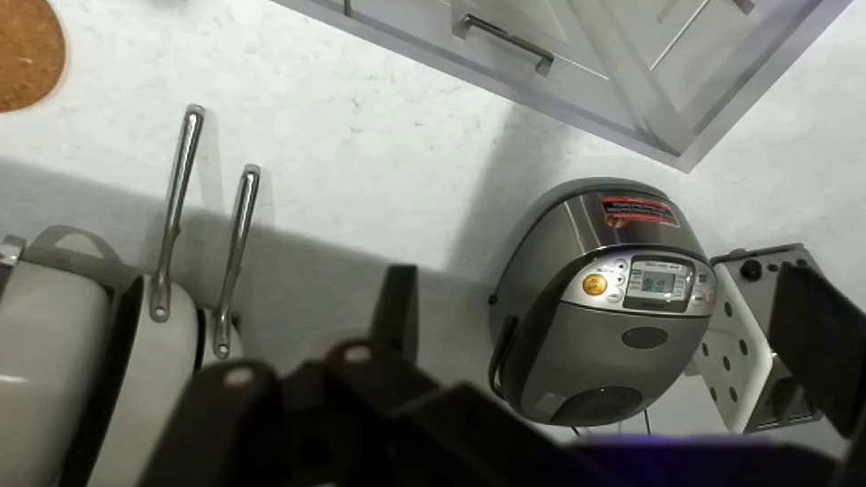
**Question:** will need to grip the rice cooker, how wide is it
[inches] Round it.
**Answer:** Approx. 10 inches

